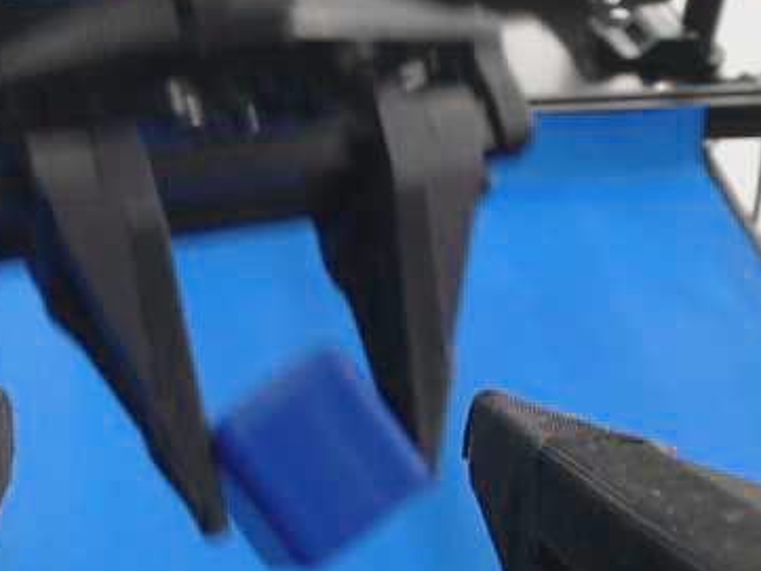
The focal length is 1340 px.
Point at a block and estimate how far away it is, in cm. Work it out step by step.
Pixel: (319, 462)
Endpoints: (257, 392), (362, 532)
Size in the image = sqrt((362 - 257)**2 + (532 - 392)**2) = 175 px
Physical size ~ 2.8 cm
Depth = focal length * physical size / size in the image = 1340 * 2.8 / 175 = 21.4 cm
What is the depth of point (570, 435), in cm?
13.9
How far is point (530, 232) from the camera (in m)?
0.657
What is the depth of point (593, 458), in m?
0.129
